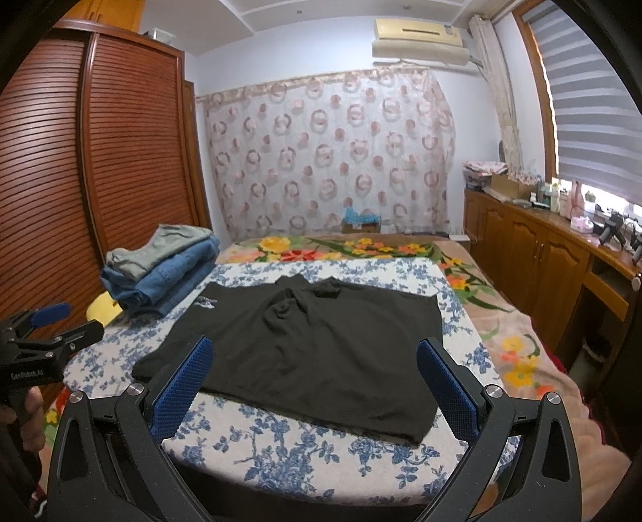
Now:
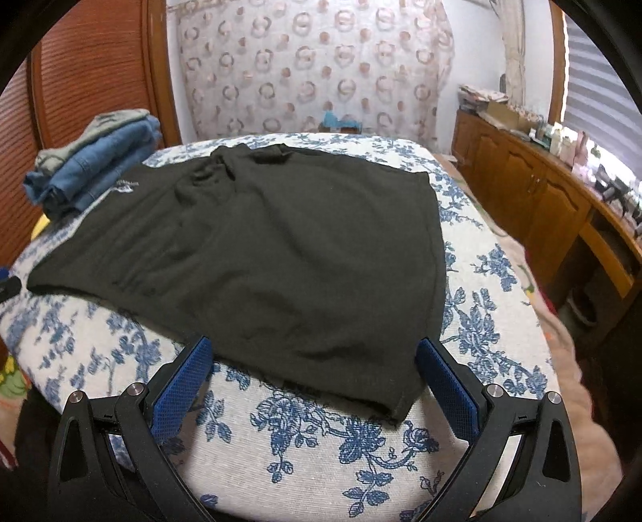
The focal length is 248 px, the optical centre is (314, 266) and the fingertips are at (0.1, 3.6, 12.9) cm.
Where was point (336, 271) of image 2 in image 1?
[385, 377]
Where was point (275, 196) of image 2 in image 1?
[339, 328]
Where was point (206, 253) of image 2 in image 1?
[306, 370]
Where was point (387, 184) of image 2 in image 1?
[409, 311]
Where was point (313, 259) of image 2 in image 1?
[371, 371]
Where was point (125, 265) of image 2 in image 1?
[247, 375]
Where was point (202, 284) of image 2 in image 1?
[310, 388]
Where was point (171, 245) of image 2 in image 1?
[277, 363]
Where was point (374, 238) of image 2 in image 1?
[403, 354]
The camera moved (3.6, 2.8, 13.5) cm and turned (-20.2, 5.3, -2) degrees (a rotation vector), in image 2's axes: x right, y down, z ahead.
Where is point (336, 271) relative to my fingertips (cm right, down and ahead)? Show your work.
Same point in image 1: (385, 377)
Lens distortion: too large to triangulate
Depth ~ 15.0 cm
Right of the camera = (x - centre x) * depth / focal length = (336 - 314) * 15.0 / 248 = 1.3 cm
Down from the camera = (y - centre y) * depth / focal length = (271 - 266) * 15.0 / 248 = 0.3 cm
From the fingertips = (right, down, depth) - fingertips = (1.3, 0.3, 15.0) - (0.1, 3.6, 12.9) = (1.2, -3.3, 2.1) cm
Would closing now pinch that exact spot? no
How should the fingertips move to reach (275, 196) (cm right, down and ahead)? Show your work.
Same point in image 1: (339, 328)
Lens distortion: too large to triangulate
Depth ~ 20.4 cm
Right of the camera ~ -3.3 cm
Down from the camera ~ -6.0 cm
From the fingertips = (right, down, depth) - fingertips = (-3.3, -6.0, 20.4) - (0.1, 3.6, 12.9) = (-3.4, -9.6, 7.5) cm
Would closing now pinch that exact spot? no
